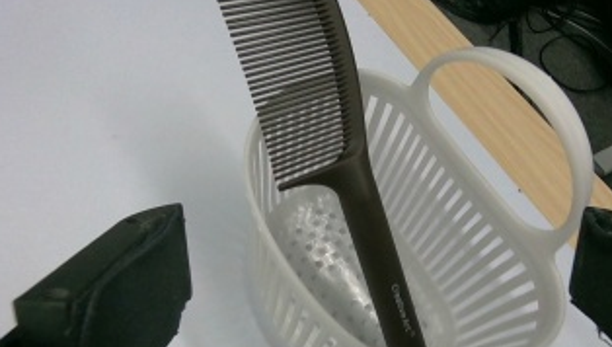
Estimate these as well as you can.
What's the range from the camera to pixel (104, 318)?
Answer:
about 6.2 centimetres
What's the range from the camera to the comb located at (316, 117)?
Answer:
about 16.8 centimetres
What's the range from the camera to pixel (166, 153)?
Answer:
about 27.2 centimetres
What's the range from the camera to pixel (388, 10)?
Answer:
about 39.3 centimetres
